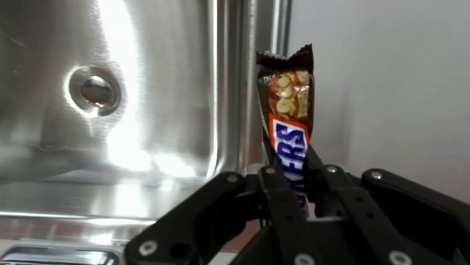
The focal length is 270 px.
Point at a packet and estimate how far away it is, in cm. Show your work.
Location: (286, 81)
Edge pixels: (264, 132), (312, 129)
Apparent size = sqrt((312 - 264)**2 + (132 - 129)**2) = 48 px
True size ~ 2.6 cm
Distance from the camera = focal length * true size / apparent size = 270 * 2.6 / 48 = 14.6 cm
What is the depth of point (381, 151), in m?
0.253
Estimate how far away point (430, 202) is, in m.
0.104
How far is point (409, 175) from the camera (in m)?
0.260
